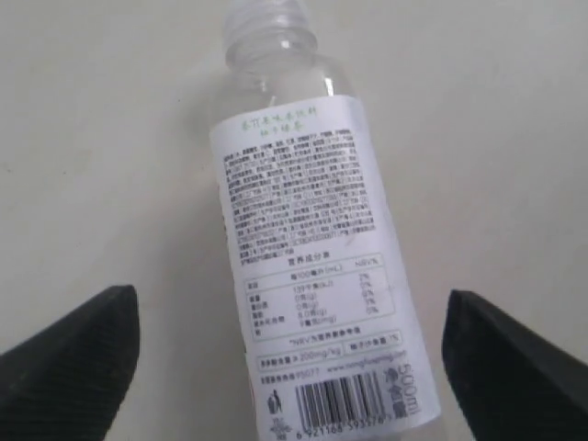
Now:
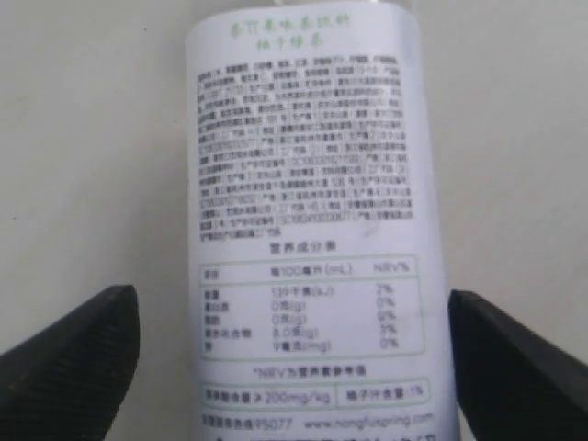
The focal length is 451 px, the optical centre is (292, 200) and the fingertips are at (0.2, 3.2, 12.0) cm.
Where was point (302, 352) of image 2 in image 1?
[318, 325]
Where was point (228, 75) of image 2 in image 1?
[244, 155]
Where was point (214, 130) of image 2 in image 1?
[240, 191]
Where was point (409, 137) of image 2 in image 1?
[365, 178]
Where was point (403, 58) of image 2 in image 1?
[354, 128]
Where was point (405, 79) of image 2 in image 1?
[357, 141]
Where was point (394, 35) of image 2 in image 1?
[346, 115]
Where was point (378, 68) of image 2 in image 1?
[339, 137]
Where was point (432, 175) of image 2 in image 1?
[386, 202]
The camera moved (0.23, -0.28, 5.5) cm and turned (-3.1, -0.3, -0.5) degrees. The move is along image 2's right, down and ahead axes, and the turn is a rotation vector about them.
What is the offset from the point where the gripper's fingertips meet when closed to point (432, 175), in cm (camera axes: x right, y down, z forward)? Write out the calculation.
In image 1: (386, 202)
Lens distortion: small
Corrected for the turn = (386, 202) rotated by (3.1, 0.3, 0.5) degrees = (389, 178)
Disparity in x = 389 - 432 = -43 px
Pixels from centre = 389 - 292 = 97 px
Depth = (focal length * move right - pixels from centre * move ahead) / disparity = (451 * 0.23 - 97 * 5.5) / (-43) = (103.73 - 533.5) / (-43) = -429.77 / (-43) = 10.0 cm
Right of the camera = (x - centre x) * depth / focal length = (432 - 292) * 10.0 / 451 = 3.1 cm
Down from the camera = (y - centre y) * depth / focal length = (175 - 200) * 10.0 / 451 = -0.6 cm
Offset = (right, down, depth) - fingertips = (3.1, -0.6, 10.0) - (0.2, 3.2, 12.0) = (2.9, -3.8, -2.0) cm
Between the fingers? no
